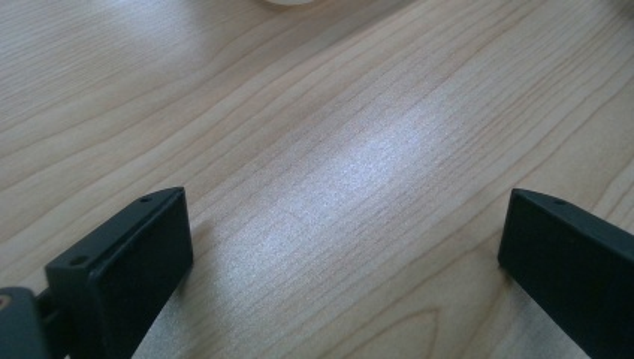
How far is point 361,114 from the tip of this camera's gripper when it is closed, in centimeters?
3.5

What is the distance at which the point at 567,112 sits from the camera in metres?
0.124

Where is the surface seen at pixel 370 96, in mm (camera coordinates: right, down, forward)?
(21, -33, 128)

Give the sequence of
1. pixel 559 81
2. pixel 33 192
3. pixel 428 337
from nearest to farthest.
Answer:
pixel 428 337
pixel 33 192
pixel 559 81

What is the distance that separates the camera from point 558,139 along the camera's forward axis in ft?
0.388

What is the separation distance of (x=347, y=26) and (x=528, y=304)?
4.99 inches

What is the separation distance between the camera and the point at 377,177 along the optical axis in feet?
0.367

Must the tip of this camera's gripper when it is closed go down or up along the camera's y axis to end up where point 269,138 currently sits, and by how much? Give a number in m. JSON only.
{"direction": "up", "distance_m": 0.023}

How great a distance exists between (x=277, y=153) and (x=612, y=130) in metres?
0.124

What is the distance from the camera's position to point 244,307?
94mm

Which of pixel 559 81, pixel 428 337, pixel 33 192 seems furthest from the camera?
pixel 559 81

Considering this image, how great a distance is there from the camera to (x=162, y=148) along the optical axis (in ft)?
0.386

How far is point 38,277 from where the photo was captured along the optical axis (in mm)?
98

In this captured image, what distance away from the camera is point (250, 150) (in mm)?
117

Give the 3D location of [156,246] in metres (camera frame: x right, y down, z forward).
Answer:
(-0.035, 0.014, 0.070)

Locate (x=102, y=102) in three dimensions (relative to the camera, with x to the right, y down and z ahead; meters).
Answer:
(-0.085, -0.031, 0.127)

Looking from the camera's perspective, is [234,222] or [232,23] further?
[232,23]

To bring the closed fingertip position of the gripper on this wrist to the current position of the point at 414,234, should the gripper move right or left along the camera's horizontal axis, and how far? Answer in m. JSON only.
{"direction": "right", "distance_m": 0.021}

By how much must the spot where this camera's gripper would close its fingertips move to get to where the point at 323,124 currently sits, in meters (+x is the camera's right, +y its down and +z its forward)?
(-0.007, -0.028, 0.008)

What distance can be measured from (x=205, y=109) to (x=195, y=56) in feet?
0.099

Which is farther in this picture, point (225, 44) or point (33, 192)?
point (225, 44)

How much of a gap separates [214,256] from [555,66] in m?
0.153

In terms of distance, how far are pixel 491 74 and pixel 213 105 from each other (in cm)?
11.3

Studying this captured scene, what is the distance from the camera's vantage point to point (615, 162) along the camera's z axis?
114mm

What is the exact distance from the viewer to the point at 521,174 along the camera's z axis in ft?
0.367

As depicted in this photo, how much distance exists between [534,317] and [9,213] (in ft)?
0.545
